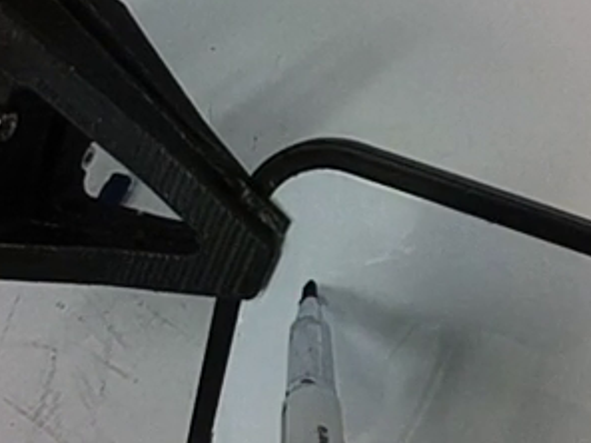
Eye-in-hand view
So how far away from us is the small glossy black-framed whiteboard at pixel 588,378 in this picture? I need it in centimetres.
13.0
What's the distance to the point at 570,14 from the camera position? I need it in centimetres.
46.5
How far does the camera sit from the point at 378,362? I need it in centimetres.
14.7
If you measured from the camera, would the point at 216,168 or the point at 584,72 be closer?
point at 216,168
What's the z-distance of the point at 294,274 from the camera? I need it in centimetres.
14.8
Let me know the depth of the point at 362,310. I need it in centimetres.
14.4
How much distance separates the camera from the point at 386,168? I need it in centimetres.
13.5
